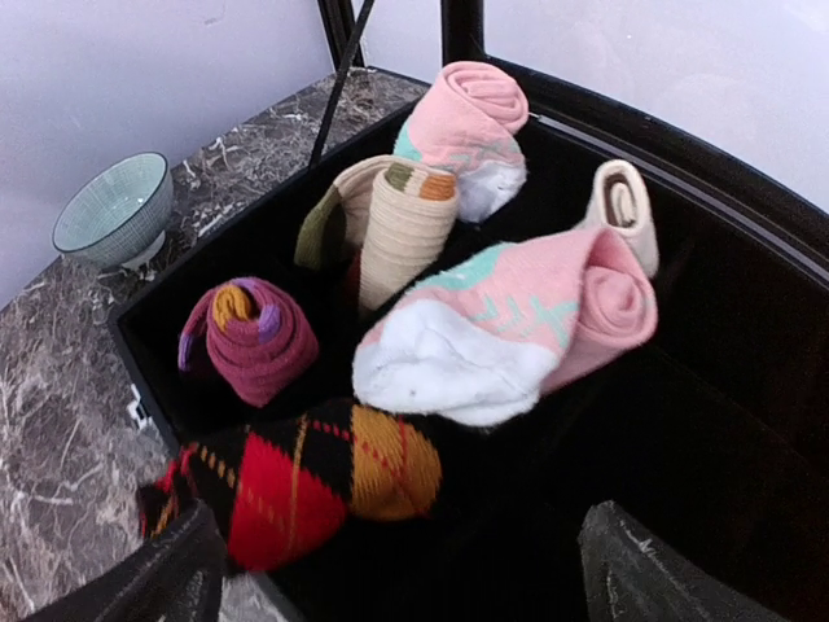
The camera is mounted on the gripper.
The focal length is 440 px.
how far is the black compartmented case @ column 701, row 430 off the gripper centerline, left or right in inches?

The lateral move that lines the hand up with the black compartmented case is 4.5 inches to the right.

how far is the knit @ column 254, row 331 off the gripper centerline, left or right in inches?

The lateral move that lines the hand up with the knit @ column 254, row 331 is 1.9 inches to the left.

how far is the sock @ column 490, row 333 off the gripper centerline, left or right in inches?

The lateral move that lines the hand up with the sock @ column 490, row 333 is 1.0 inches to the right.

How much more forward travel do the fingers need to be level with the black compartmented case in inches?

The forward distance from the fingertips along the approach axis to the black compartmented case is 1.8 inches.

Tell me the along-axis distance from the gripper's tips to the sock @ column 490, row 333. Answer in inches.

Along where the gripper points, the separation between its tips and the sock @ column 490, row 333 is 2.2 inches.

i need the depth for the knit @ column 254, row 331
Answer in inches.

The depth at the knit @ column 254, row 331 is 5.5 inches.

